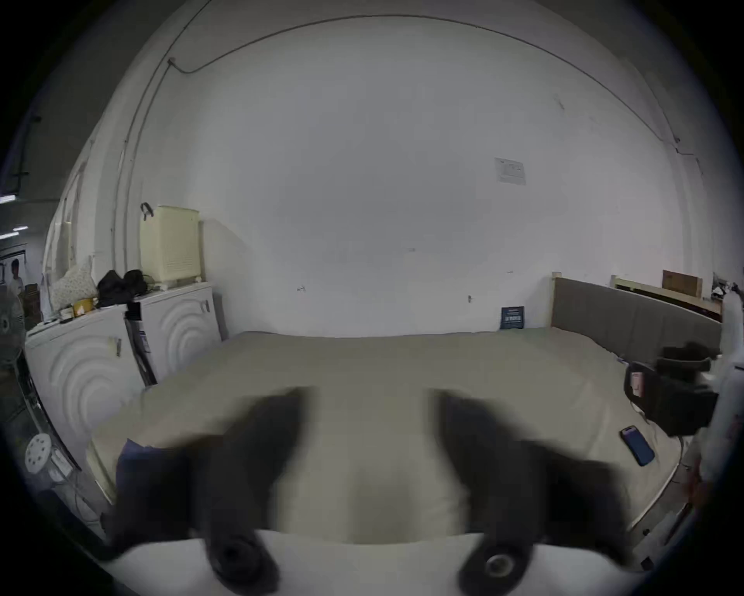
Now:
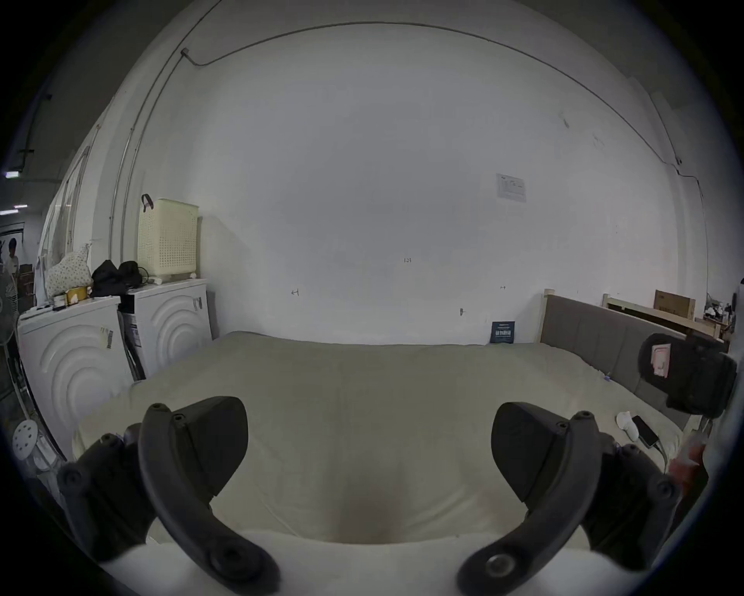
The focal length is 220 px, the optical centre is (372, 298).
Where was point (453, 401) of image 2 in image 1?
[466, 389]
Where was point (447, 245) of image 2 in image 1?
[451, 232]
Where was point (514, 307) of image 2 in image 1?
[522, 291]
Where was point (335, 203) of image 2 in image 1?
[335, 197]
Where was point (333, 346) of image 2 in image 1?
[342, 340]
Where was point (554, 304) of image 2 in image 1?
[562, 286]
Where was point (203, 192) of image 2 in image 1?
[202, 196]
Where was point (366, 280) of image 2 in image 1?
[371, 272]
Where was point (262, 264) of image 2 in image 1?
[267, 262]
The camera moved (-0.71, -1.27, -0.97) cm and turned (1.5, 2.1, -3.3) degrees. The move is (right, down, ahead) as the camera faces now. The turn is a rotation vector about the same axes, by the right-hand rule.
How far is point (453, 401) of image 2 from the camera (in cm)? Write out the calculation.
Match in image 1: (466, 389)
Lens distortion: too large to triangulate
Depth ≈ 64.9 cm
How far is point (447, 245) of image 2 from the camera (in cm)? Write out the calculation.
Match in image 1: (451, 232)
Lens distortion: small
With the camera's turn undone = (451, 232) rotated by (-1.5, -2.1, 3.3) degrees = (445, 243)
Disparity in x = 445 − 447 = -2 px, too small to triangulate
Depth ≈ 117.8 cm
